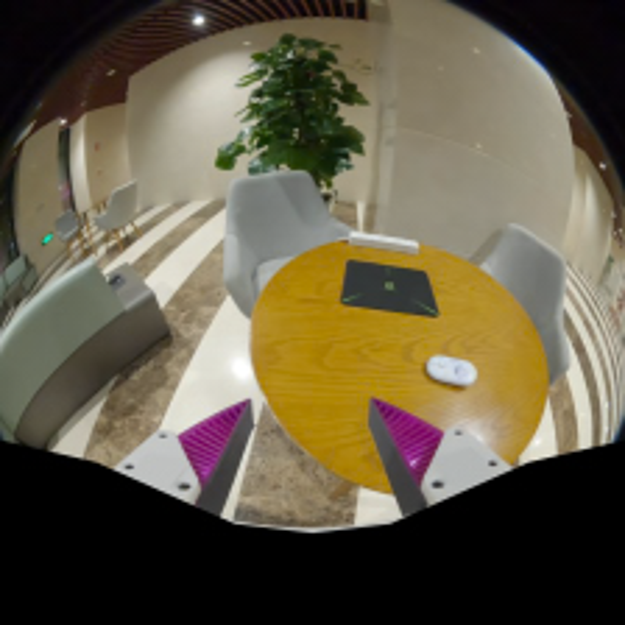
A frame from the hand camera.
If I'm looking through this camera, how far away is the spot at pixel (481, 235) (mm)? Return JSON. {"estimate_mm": 1106}
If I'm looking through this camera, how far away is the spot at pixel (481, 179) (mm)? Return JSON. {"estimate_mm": 895}
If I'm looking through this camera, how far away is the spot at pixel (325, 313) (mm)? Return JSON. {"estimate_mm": 545}
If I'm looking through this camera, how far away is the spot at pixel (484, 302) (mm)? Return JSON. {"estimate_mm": 585}
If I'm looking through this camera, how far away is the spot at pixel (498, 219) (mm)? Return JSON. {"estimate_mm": 1010}
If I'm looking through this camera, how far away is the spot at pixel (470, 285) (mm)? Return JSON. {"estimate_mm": 645}
